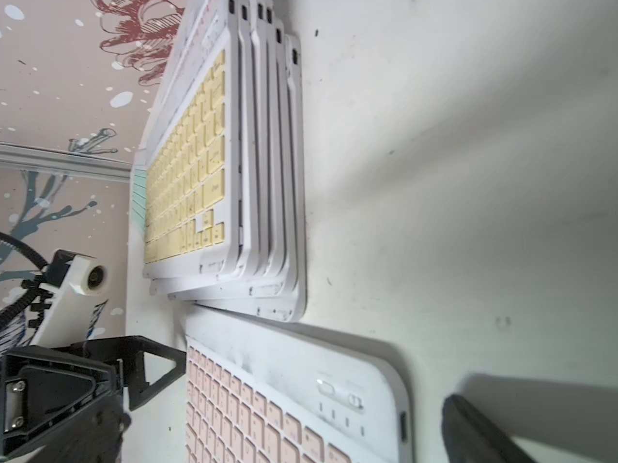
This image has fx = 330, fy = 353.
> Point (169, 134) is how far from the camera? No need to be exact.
Estimated at 0.27 meters.
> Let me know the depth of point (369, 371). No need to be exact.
Its depth is about 0.12 meters.
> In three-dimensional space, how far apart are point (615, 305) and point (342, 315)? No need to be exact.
I'd say 0.09 meters.
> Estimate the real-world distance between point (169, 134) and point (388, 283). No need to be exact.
Straight line: 0.23 meters.
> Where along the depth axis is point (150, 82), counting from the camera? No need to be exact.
0.58 meters.
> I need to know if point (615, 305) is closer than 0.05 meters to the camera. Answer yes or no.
no
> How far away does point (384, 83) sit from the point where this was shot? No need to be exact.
That's 0.13 meters.
